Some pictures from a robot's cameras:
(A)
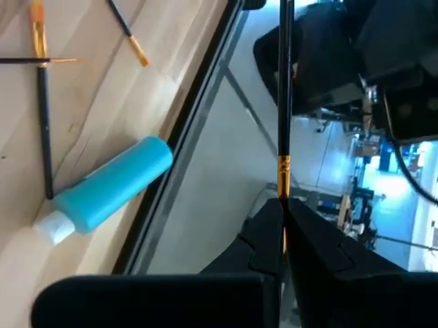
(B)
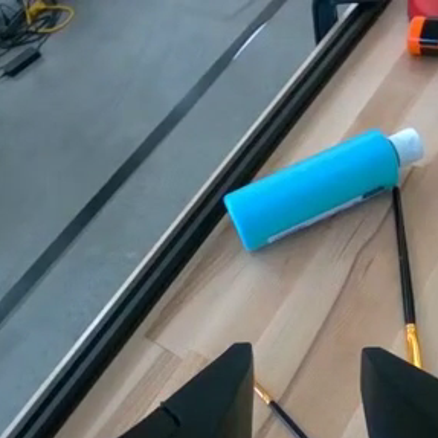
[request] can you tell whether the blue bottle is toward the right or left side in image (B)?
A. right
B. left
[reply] A.
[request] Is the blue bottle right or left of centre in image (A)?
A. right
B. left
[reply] B.
